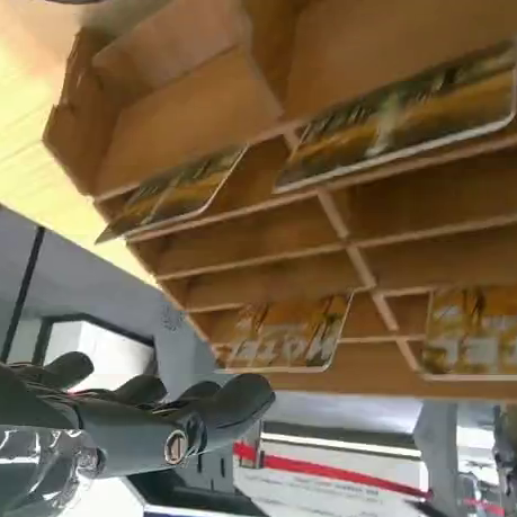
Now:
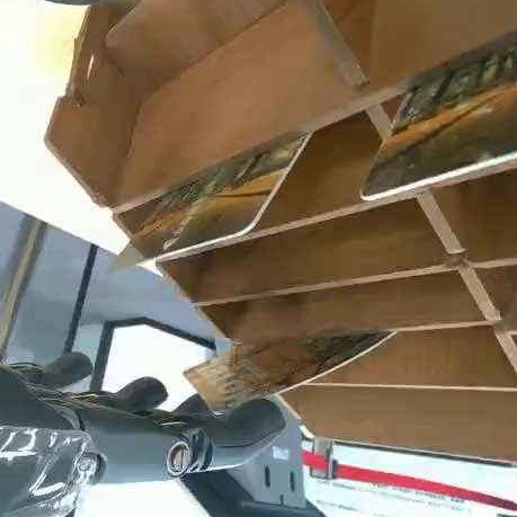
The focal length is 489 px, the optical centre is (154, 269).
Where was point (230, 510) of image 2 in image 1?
[163, 495]
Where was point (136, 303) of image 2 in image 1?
[75, 298]
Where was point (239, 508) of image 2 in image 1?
[172, 493]
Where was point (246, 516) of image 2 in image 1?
[178, 500]
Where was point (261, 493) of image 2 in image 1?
[194, 479]
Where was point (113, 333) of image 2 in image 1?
[51, 329]
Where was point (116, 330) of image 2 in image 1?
[55, 325]
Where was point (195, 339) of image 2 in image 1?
[132, 336]
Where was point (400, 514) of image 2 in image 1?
[321, 505]
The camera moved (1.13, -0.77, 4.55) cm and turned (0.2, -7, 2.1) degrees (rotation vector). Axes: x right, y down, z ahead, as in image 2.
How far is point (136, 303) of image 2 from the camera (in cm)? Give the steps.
In image 1: (75, 298)
Lens distortion: small
Without the rotation = (75, 298) rotated by (-0.2, 7, -2.1) degrees = (137, 301)
Shift in y = 301 − 303 = -2 px, too small to triangulate
Depth ≈ 321.9 cm
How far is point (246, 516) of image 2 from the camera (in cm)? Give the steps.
In image 1: (178, 500)
Lens distortion: small
Without the rotation = (178, 500) rotated by (-0.2, 7, -2.1) degrees = (247, 503)
Shift in y = 503 − 516 = -13 px
Pixels from centre = 503 − 269 = 234 px
Depth = (focal length × move down − pixels from centre × move ahead) ÷ shift = (489 × (-0.77) − 234 × 4.55) ÷ (-13) = (-376.53 − 1064.7) ÷ (-13) = -1441.23 ÷ (-13) = 110.9 cm
